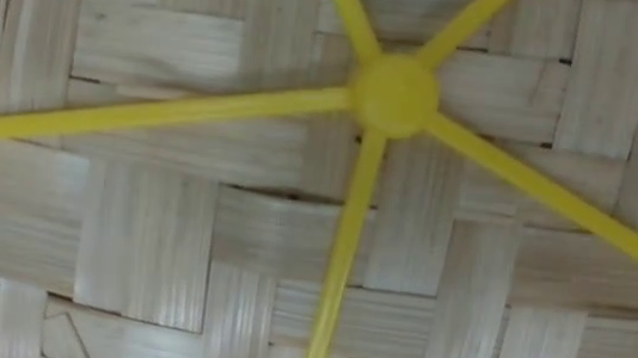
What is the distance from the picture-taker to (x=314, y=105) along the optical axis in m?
0.190

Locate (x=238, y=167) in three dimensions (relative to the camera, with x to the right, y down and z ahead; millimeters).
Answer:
(-15, -2, 197)

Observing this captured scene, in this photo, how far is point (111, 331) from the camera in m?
0.199

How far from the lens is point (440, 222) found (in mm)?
200

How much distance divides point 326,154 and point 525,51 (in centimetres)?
4.0

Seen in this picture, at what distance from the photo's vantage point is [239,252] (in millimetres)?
198

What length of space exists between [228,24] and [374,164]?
36 mm

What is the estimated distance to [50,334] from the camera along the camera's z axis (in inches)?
7.86

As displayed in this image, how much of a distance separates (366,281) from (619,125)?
54 mm

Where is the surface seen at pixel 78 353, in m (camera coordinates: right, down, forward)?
(-0.045, 0.033, 0.200)

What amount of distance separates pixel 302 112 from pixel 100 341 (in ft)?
0.188

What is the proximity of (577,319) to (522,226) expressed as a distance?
0.070 feet

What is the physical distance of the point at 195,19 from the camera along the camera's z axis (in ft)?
0.637

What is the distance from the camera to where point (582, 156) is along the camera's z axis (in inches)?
7.97

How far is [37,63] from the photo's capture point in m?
0.193

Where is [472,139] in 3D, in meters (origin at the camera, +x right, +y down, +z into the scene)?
(0.027, -0.007, 0.193)

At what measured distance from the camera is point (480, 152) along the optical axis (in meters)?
0.194
